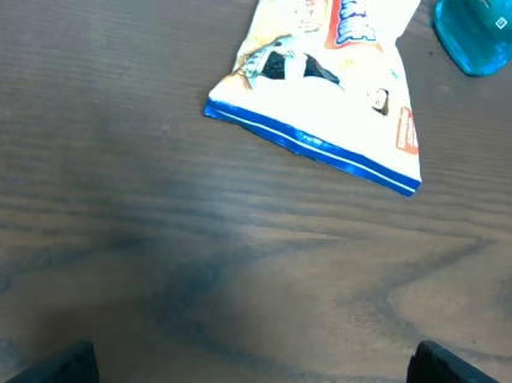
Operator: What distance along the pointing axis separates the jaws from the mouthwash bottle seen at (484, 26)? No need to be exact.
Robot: 27 centimeters.
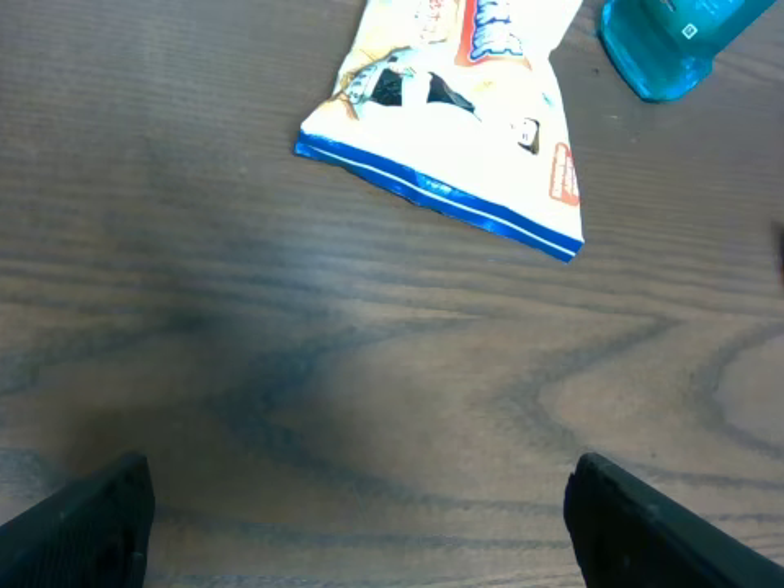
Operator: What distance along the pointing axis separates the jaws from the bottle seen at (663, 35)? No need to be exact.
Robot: 27 centimeters.
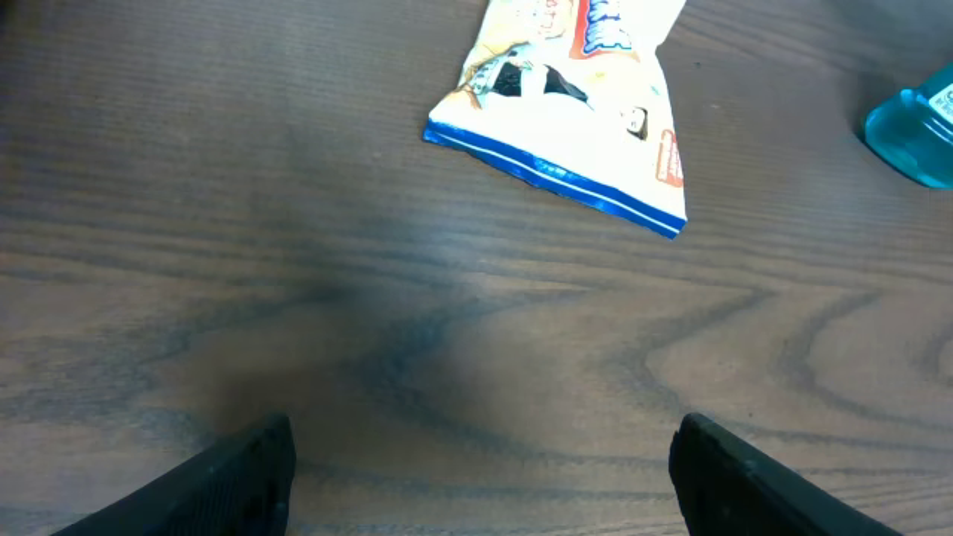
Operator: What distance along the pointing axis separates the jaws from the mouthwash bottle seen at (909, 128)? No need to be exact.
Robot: 26 centimeters.
